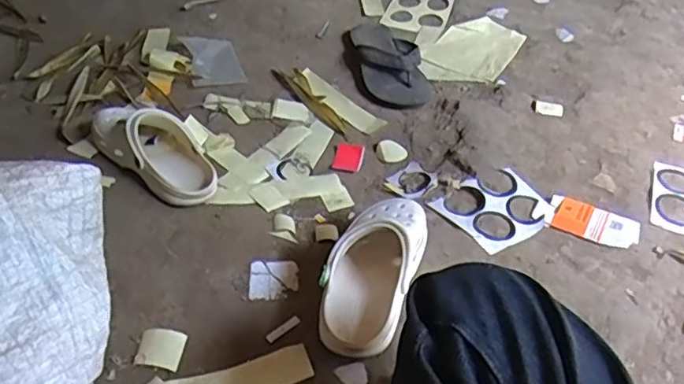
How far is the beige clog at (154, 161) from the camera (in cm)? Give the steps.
Opposite edges: (100, 109), (211, 197)
Real size ≈ 20.6 cm
Size in pixels = √((211 - 100)² + (197 - 109)²) = 142 px
Focal length ≈ 620 px
Distance = focal length × real size / size in pixels = 620 × 20.6 / 142 = 89.9 cm
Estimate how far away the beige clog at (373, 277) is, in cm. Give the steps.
Opposite edges: (397, 197), (338, 355)
Real size ≈ 19.8 cm
Size in pixels = √((397 - 338)² + (355 - 197)²) = 169 px
Distance = focal length × real size / size in pixels = 620 × 19.8 / 169 = 72.6 cm
